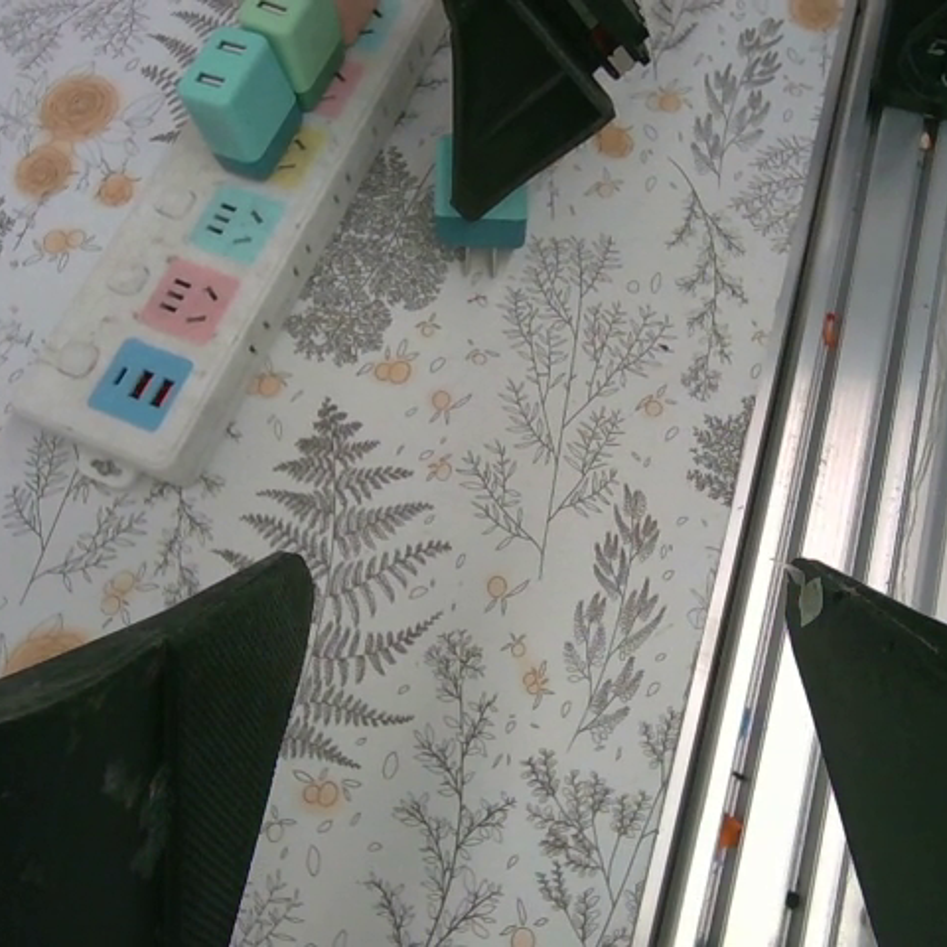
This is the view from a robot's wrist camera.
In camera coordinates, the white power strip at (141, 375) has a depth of 12.8 inches.
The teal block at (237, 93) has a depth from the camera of 12.3 inches.
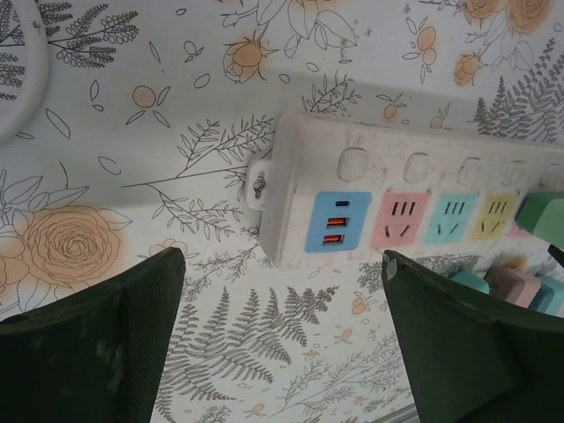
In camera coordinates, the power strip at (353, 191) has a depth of 6.8 inches.
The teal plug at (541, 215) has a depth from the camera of 8.8 inches.
